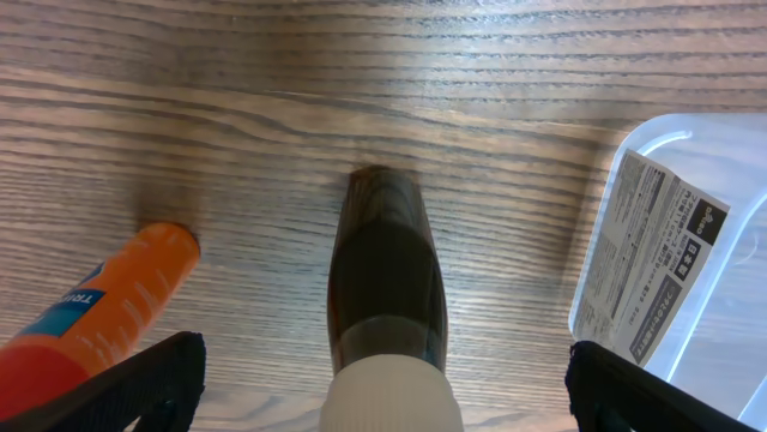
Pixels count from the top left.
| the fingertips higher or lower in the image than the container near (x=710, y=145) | lower |
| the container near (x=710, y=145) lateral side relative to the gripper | right |
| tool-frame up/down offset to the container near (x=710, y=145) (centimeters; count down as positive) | -3.0 |
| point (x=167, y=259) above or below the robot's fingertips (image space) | above |
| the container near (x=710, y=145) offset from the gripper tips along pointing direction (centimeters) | 8.1 |
